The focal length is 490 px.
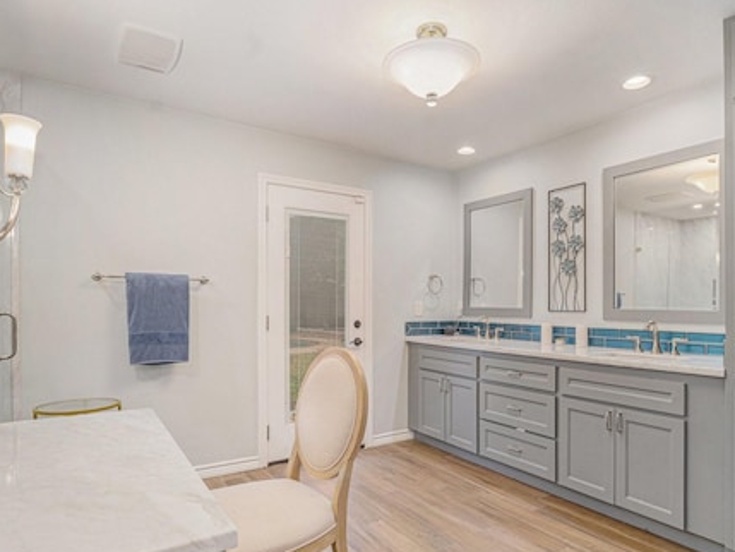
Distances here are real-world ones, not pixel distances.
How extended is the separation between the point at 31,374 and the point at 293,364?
1.57 meters

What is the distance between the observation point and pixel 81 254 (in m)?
2.95

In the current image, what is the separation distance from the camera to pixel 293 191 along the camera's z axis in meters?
3.69

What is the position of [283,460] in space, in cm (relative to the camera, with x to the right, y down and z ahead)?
(-61, 136, 351)

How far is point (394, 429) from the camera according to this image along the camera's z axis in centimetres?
408

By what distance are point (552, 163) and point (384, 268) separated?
5.06 ft

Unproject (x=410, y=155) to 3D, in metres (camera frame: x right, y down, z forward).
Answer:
(0.37, -1.00, 4.15)

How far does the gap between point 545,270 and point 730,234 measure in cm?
158

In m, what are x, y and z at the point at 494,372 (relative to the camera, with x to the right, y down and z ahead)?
(0.89, 0.68, 3.28)

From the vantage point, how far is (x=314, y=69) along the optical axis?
2.69 meters

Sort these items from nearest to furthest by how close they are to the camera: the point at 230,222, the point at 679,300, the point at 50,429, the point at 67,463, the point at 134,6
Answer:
the point at 67,463, the point at 50,429, the point at 134,6, the point at 679,300, the point at 230,222

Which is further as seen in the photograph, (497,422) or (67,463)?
(497,422)

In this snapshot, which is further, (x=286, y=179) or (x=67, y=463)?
(x=286, y=179)

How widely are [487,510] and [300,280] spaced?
203 centimetres

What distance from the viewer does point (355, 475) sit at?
3.25 m

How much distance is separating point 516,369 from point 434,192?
1.97 metres

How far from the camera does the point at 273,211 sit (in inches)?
141

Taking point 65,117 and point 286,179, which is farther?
point 286,179

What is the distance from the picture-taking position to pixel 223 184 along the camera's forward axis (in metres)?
3.42

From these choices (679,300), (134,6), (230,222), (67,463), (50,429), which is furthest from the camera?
(230,222)

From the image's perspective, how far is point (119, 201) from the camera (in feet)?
10.1

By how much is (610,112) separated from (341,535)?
9.87ft

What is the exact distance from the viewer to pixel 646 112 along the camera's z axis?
3.06 meters
